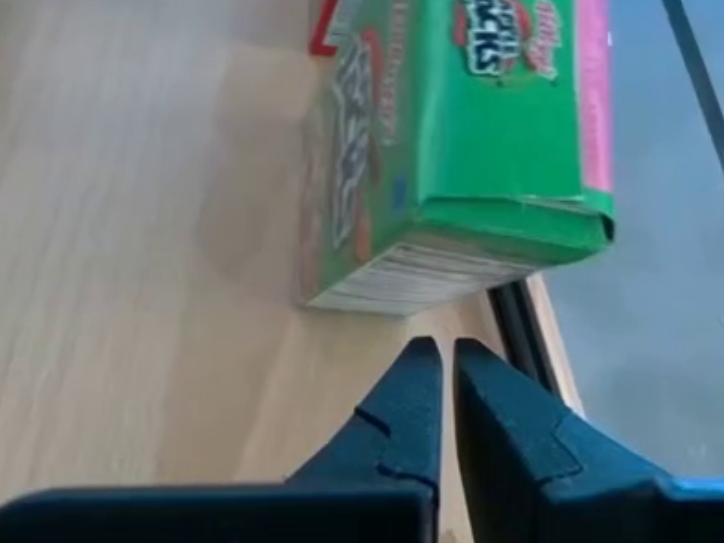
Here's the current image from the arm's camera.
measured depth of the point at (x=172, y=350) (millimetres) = 197
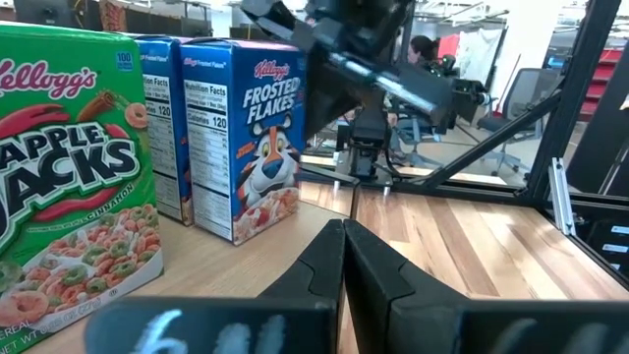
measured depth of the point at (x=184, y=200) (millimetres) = 218
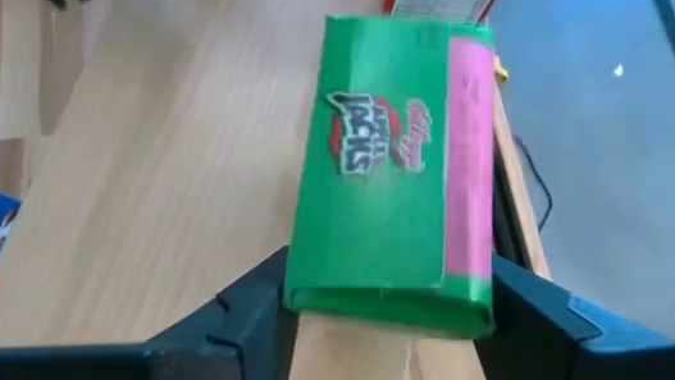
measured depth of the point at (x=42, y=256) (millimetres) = 192
